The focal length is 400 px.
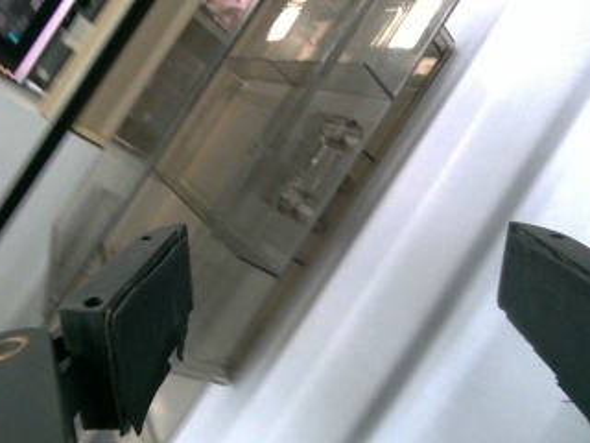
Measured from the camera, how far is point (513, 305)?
0.311 feet

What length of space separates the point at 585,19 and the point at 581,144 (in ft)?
0.225

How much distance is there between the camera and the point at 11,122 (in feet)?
3.580

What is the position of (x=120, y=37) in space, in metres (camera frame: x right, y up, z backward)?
(-0.397, 0.418, -0.914)

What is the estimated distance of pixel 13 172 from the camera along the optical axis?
1120 millimetres

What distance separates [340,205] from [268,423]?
0.396ft

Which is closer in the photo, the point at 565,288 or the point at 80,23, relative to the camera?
the point at 565,288

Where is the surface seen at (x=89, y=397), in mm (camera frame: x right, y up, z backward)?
(-34, -29, -67)

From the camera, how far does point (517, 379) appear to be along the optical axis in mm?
135

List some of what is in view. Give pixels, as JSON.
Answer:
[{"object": "clear compartment box", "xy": [281, 157]}]

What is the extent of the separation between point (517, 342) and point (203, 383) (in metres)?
0.185

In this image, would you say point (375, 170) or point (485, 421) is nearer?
point (485, 421)

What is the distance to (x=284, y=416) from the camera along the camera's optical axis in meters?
0.198

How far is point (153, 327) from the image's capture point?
3.12 inches

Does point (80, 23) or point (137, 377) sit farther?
point (80, 23)

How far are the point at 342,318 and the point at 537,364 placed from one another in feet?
0.293

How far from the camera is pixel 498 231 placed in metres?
0.163

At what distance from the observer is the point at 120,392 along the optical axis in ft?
0.219
